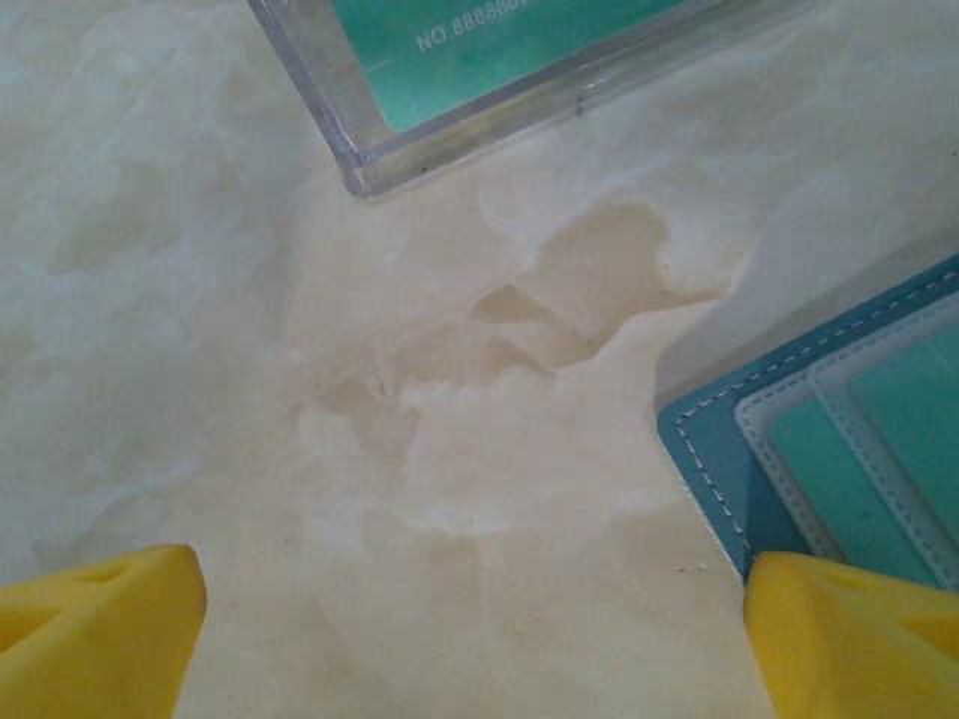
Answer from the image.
Input: So is the card holder at [719, 450] left of the fingers, or right of them?
Output: Right
Input: In the robot's wrist image, does the tool tip move up or down to aim at the tucked card at [884, 435]?
Output: Up
Input: Homework: given the wrist camera view, must the robot's hand move up or down to point directly at the loose teal card at [495, 45]?
Output: Up
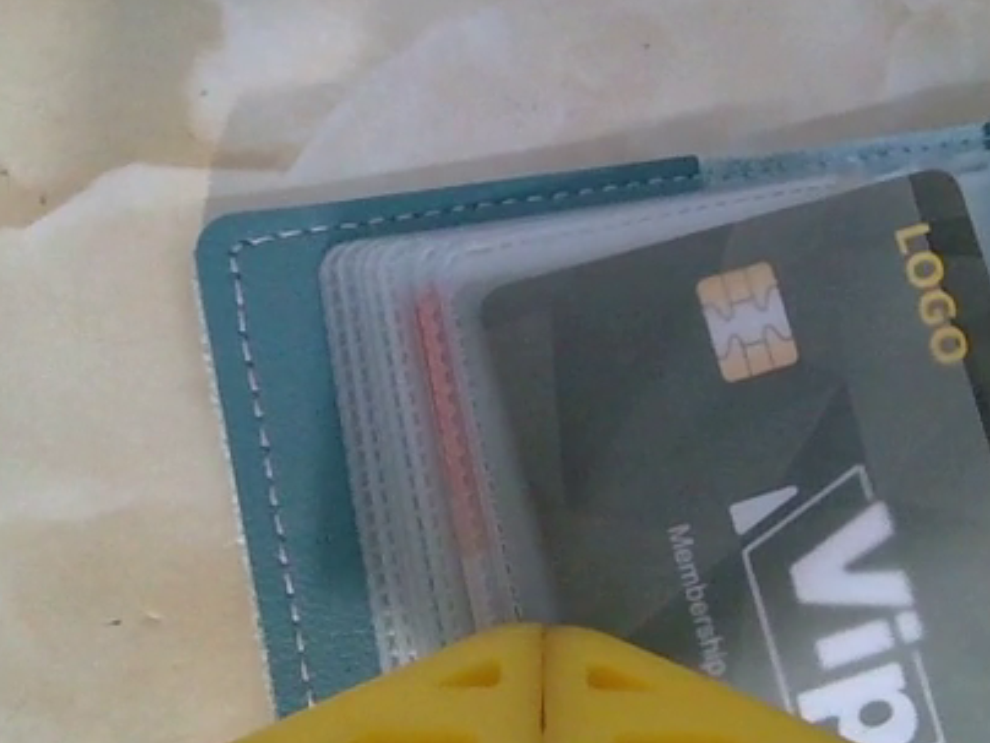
Input: So is the slate-blue card holder at [270, 442] left of the fingers, or right of them?
Output: Left
Input: In the robot's wrist image, does the tool tip move up or down to aim at the dark credit card at [748, 442]?
Output: Up
Input: Homework: given the wrist camera view, must the robot's hand move up or down to point directly at the slate-blue card holder at [270, 442]?
Output: Up
